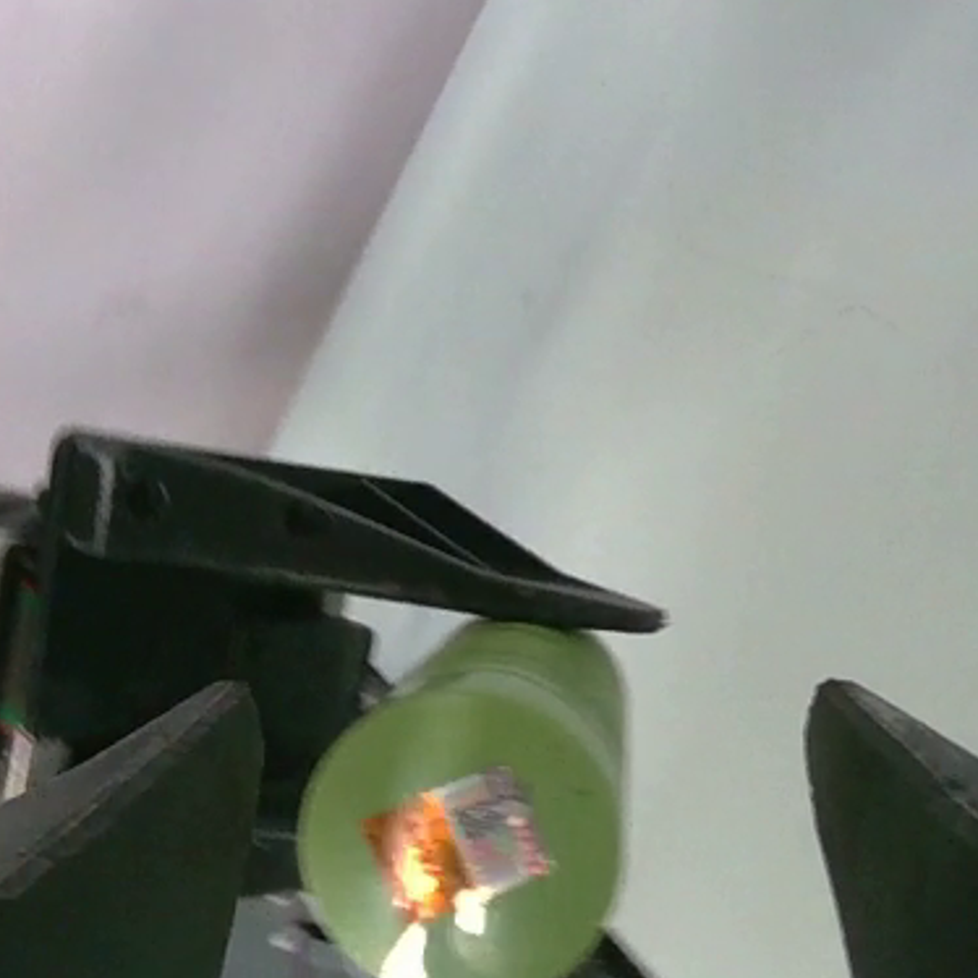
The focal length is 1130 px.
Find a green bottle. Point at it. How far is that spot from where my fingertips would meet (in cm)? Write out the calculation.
Where the fingertips would meet: at (533, 702), depth ≈ 14.9 cm
Green bottle: at (461, 801), depth ≈ 16.9 cm
Forward = object depth − fingertip depth = 16.9 − 14.9 = 2.0 cm
Right of the fingertips ≈ -1.1 cm
Down from the fingertips ≈ 1.7 cm
Total distance = √(forward² + right² + down²) = √(2.0² + (-1.1)² + 1.7²) = 2.8 cm
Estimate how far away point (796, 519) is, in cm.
51.3
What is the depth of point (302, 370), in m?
0.846
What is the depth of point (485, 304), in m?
0.681
